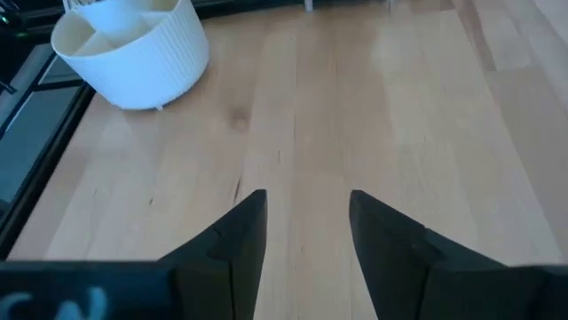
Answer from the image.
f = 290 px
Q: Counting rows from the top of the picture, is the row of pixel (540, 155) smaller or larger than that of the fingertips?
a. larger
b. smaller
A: b
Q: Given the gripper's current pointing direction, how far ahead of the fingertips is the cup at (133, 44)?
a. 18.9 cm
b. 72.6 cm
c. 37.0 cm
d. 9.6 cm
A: a
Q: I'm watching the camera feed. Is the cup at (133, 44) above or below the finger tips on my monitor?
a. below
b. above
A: b
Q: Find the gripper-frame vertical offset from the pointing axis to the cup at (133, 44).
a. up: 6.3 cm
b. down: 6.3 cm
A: a
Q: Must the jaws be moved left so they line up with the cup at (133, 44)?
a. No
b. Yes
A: b
